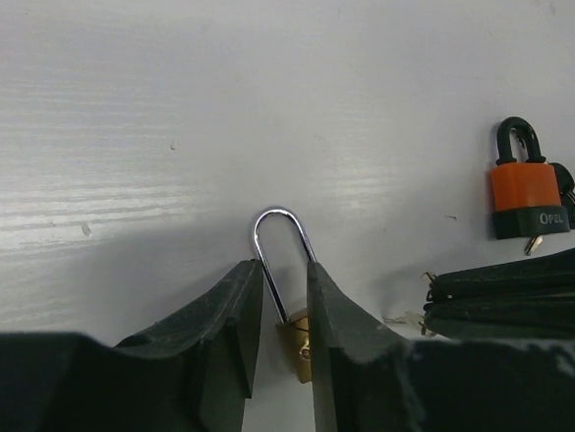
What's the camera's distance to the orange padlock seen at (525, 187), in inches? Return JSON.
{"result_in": 8.2}
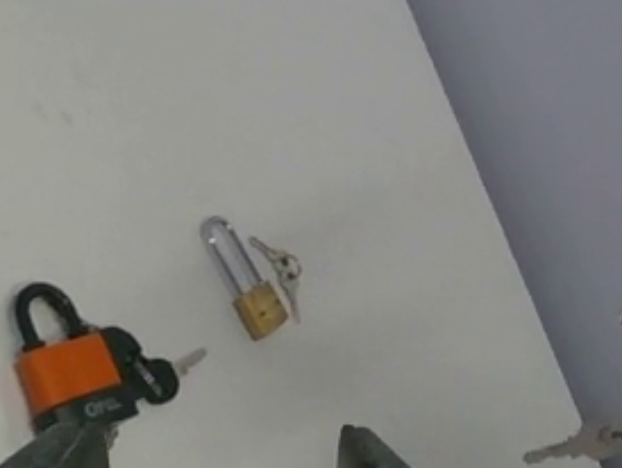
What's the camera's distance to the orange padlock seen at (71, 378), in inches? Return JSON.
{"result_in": 14.6}
